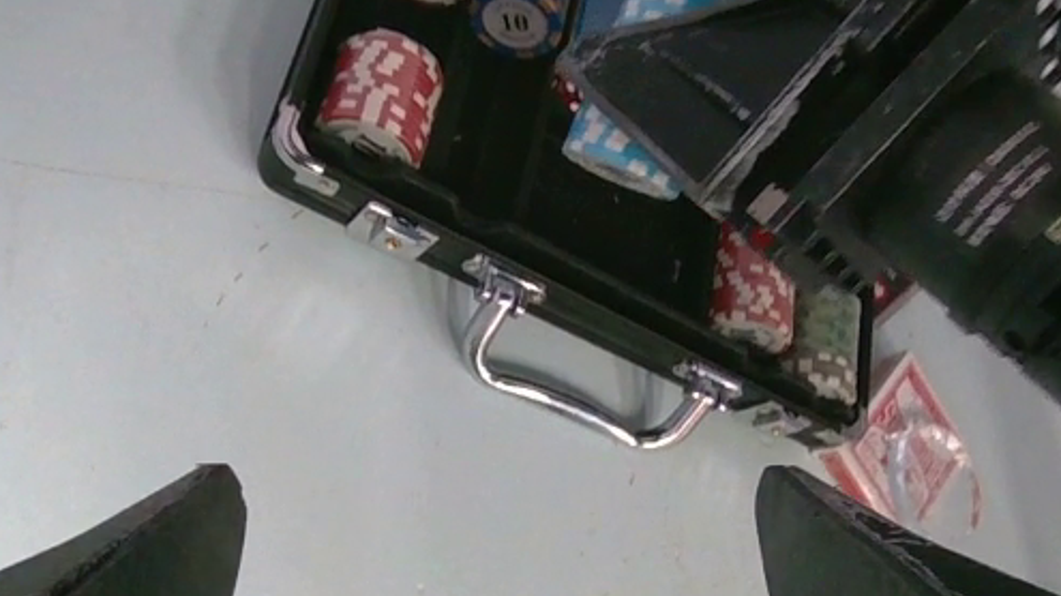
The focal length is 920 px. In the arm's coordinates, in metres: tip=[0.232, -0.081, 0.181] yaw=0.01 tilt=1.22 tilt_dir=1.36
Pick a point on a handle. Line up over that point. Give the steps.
Handle: pixel (509, 294)
Spot straight below the gripper: (210, 564)
Error right in the image ≈ 0.092 m
Error up in the image ≈ 0.100 m
Image right, in the arm's axes = (cos(yaw), sin(yaw)) = (cos(0.01), sin(0.01)) = (1.000, 0.010)
Image up, in the arm's axes = (-sin(yaw), cos(yaw)) = (-0.010, 1.000)
Move = error right · image right + error up · image up = 0.092 · (1.000, 0.010) + 0.100 · (-0.010, 1.000) = (0.091, 0.101) m
Target = tip + move = (0.232, -0.081) + (0.091, 0.101) = (0.323, 0.020) m
Distance to move = √(0.091² + 0.101²) = 0.136 m
Lined up to begin with (within 0.02 m)? 0.136 ≥ 0.02, so no
